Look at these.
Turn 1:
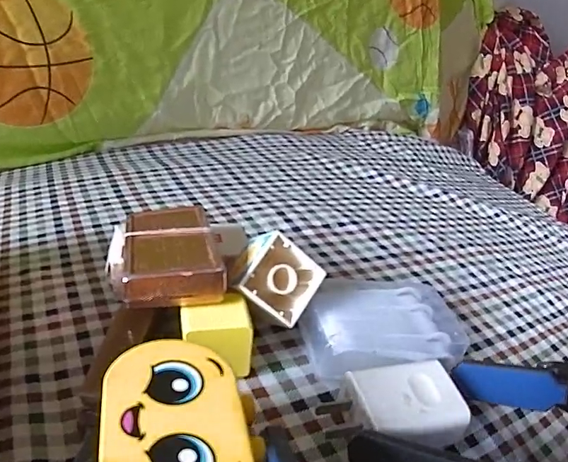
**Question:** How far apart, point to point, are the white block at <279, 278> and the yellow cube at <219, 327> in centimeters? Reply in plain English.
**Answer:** The yellow cube at <219, 327> lies at a distance from the white block at <279, 278> of about 3.9 cm.

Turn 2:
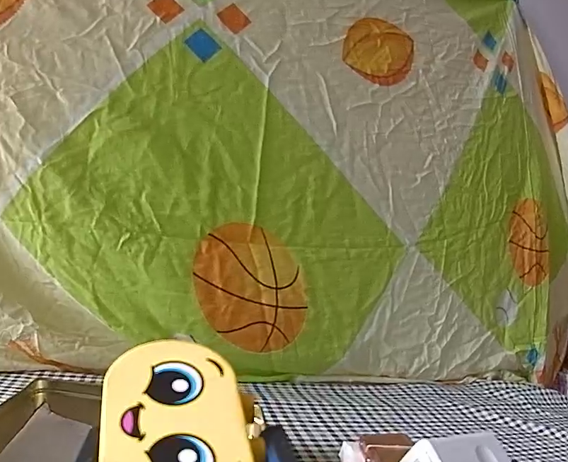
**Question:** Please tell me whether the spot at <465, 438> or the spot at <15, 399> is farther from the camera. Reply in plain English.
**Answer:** Between the spot at <465, 438> and the spot at <15, 399>, the more distant from the lens is the spot at <15, 399>.

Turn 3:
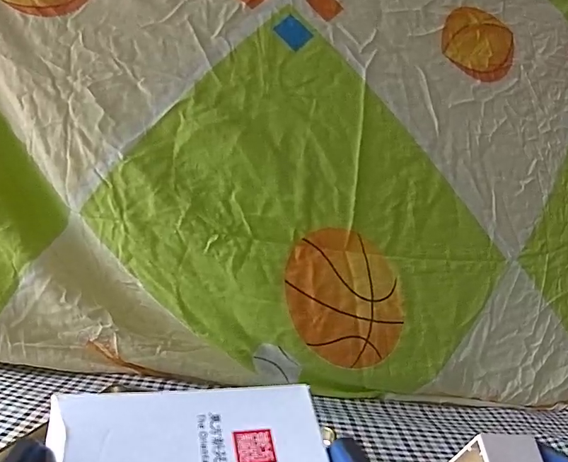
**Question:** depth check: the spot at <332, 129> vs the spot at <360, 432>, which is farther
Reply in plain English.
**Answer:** For the spot at <332, 129> versus the spot at <360, 432>, the deeper object is the spot at <332, 129>.

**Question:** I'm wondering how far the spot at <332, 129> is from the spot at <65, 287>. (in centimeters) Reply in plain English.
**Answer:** Between the spot at <65, 287> and the spot at <332, 129>, the distance is 35.6 cm.

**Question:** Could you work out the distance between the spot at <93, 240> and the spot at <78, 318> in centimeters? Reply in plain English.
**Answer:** The segment joining the spot at <93, 240> and the spot at <78, 318> has a length of 9.4 cm.

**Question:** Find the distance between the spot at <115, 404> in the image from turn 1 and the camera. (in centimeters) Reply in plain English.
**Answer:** The spot at <115, 404> in the image from turn 1 is at a depth of 9.9 cm.

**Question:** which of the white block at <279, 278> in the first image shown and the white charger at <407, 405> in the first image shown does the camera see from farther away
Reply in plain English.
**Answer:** In terms of distance to the camera, between the white block at <279, 278> in the first image shown and the white charger at <407, 405> in the first image shown the larger belongs to the white block.

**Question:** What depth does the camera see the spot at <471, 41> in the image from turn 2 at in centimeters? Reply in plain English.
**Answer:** Measured from the camera, the spot at <471, 41> in the image from turn 2 is 71.3 cm away.

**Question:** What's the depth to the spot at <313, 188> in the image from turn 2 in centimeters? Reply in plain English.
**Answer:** In camera coordinates, the spot at <313, 188> in the image from turn 2 has a depth of 56.2 cm.

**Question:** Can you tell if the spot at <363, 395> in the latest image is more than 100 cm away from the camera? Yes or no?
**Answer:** no

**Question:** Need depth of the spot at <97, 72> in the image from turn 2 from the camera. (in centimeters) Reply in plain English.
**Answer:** From where the picture was taken, the spot at <97, 72> in the image from turn 2 is about 46.2 cm away.

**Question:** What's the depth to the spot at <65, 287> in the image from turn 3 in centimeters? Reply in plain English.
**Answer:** The spot at <65, 287> in the image from turn 3 appears at a camera distance of 44.9 cm.

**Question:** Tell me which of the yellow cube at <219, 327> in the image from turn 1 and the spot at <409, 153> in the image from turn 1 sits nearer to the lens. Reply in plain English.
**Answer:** For the yellow cube at <219, 327> in the image from turn 1 versus the spot at <409, 153> in the image from turn 1, closer to the camera is the yellow cube at <219, 327> in the image from turn 1.

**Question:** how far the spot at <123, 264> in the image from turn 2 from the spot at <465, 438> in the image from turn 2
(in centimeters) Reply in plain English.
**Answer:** Measured in 3D, the distance from the spot at <123, 264> in the image from turn 2 to the spot at <465, 438> in the image from turn 2 is 41.9 cm.

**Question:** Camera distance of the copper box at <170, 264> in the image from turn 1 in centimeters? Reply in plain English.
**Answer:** Along the camera's viewing axis, the copper box at <170, 264> in the image from turn 1 is 17.5 cm out.

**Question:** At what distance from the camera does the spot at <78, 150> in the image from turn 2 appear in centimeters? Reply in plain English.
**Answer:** The spot at <78, 150> in the image from turn 2 appears at a camera distance of 45.2 cm.

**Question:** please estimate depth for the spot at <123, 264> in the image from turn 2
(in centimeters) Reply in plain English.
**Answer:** As far as I can tell, the spot at <123, 264> in the image from turn 2 is 47.3 cm from the camera.

